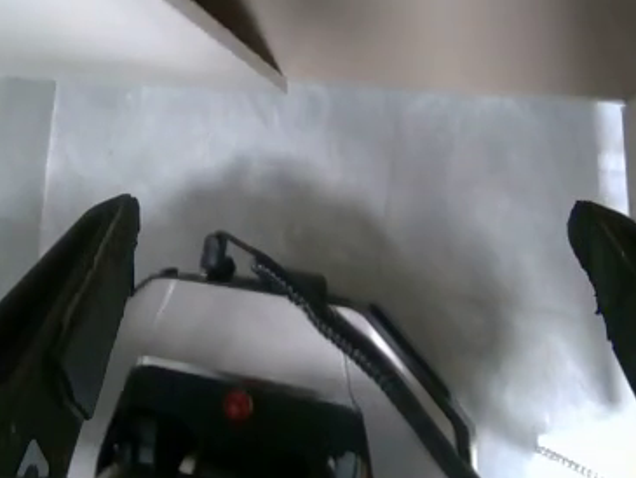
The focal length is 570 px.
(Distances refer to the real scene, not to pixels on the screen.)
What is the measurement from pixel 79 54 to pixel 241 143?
0.888 ft

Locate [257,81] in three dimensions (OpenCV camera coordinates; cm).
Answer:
(-7.2, -18.7, 67.2)

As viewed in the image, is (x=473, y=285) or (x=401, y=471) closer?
(x=401, y=471)

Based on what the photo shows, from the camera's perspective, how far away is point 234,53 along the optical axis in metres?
0.559

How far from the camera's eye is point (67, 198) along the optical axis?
0.926 metres

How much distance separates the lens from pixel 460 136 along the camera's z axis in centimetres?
75.4

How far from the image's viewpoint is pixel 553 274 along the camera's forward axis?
28.55 inches

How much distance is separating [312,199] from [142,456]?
394 millimetres

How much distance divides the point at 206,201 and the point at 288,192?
5.15 inches

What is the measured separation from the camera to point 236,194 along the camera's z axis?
2.773ft

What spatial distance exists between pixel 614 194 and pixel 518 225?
0.390 feet

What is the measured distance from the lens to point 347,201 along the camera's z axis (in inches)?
31.45

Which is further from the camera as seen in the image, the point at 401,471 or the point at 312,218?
the point at 312,218

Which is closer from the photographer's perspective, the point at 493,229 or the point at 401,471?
the point at 401,471

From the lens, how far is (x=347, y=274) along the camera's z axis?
803mm

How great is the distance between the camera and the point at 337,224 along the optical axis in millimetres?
805

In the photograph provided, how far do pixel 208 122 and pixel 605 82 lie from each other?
1.750 feet

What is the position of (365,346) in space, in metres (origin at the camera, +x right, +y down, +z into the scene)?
(0.045, 0.102, 0.549)

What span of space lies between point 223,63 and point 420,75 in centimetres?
21.9

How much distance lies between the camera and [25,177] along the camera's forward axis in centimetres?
89.5

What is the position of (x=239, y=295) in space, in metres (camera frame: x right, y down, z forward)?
(-0.079, 0.057, 0.583)
